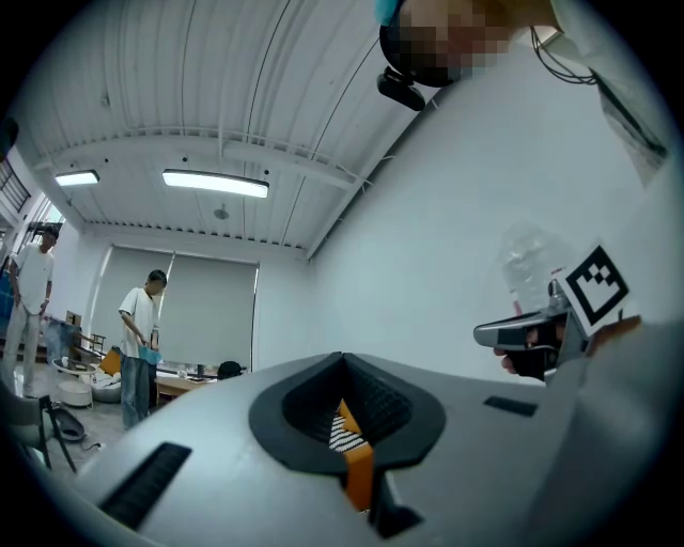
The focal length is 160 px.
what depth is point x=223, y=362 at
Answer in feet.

approximately 7.3 feet

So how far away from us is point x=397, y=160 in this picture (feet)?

approximately 4.7 feet

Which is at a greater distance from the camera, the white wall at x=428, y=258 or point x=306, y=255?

point x=306, y=255

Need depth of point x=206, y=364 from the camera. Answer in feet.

approximately 7.0 feet

